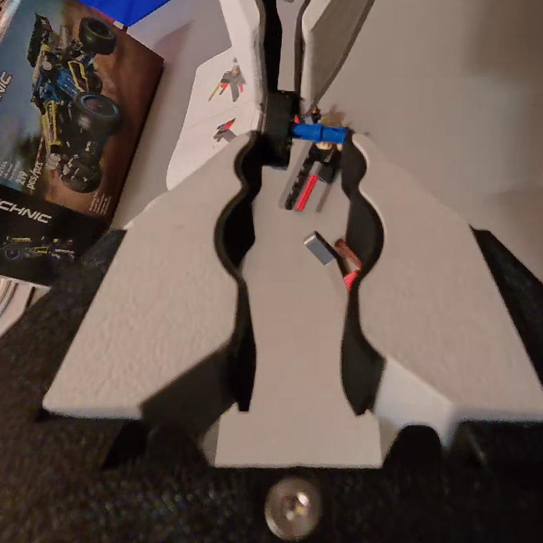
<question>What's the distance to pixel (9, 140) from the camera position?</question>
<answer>0.388 m</answer>
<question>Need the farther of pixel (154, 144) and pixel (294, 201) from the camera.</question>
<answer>pixel (154, 144)</answer>
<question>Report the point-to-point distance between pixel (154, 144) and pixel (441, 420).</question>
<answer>0.430 m</answer>
